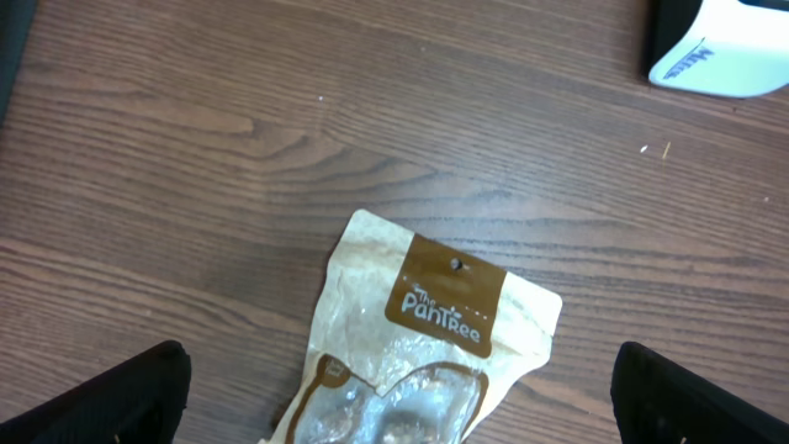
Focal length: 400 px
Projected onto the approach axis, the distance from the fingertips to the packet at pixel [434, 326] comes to 13.9 centimeters.
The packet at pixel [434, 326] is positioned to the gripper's right.
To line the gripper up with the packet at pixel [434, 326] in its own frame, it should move 2.6 centimeters to the right and 10.7 centimeters down.
